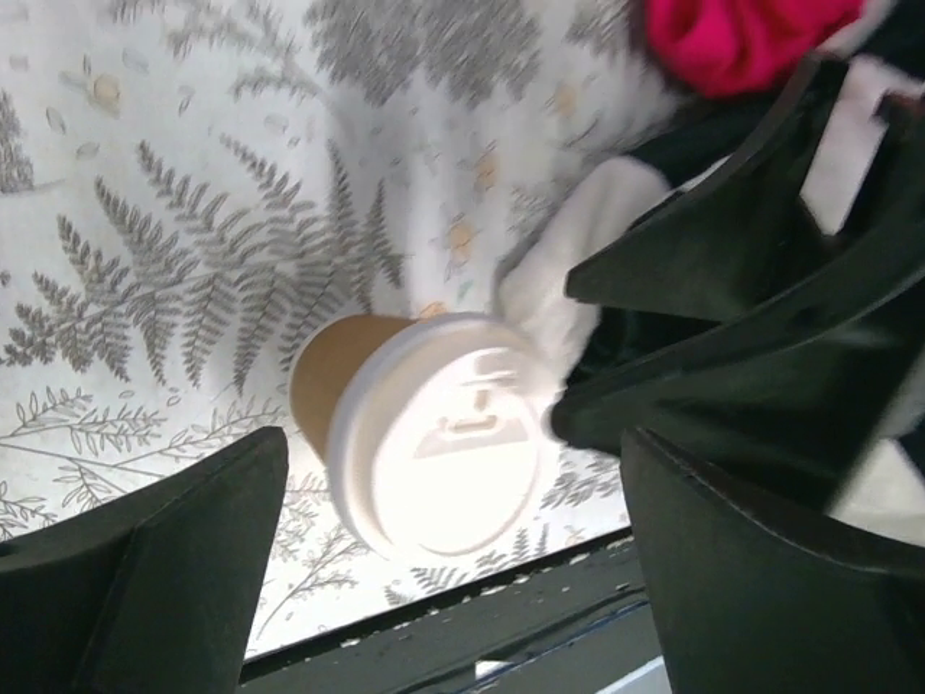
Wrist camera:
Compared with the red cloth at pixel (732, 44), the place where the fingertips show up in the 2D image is lower.
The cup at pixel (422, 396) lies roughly 4.1 cm from the fingertips.
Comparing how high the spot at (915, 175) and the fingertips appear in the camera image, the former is higher.
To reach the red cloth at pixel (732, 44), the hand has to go right.
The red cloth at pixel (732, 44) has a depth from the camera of 33.5 cm.
